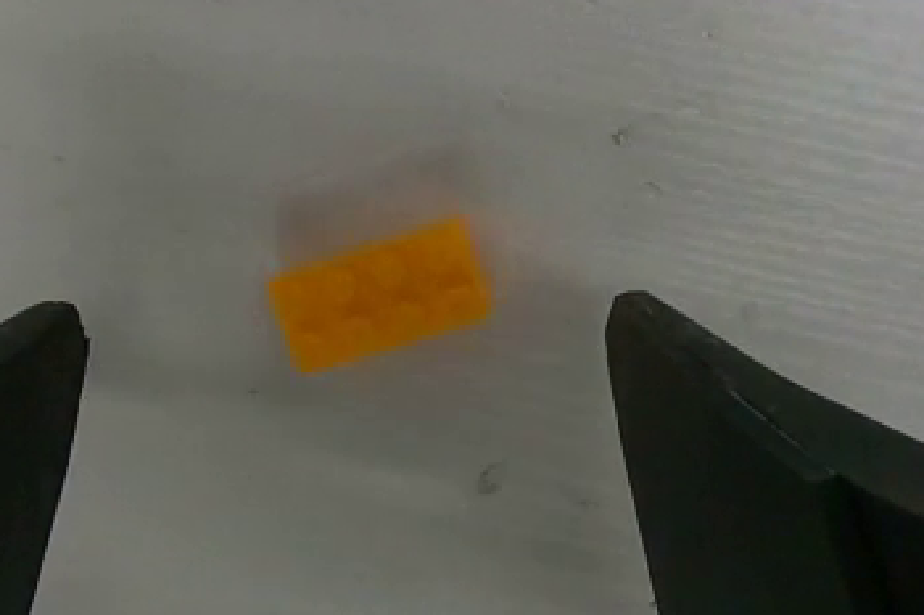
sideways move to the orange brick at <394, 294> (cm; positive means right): 0.7
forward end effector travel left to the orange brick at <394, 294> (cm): 1.0
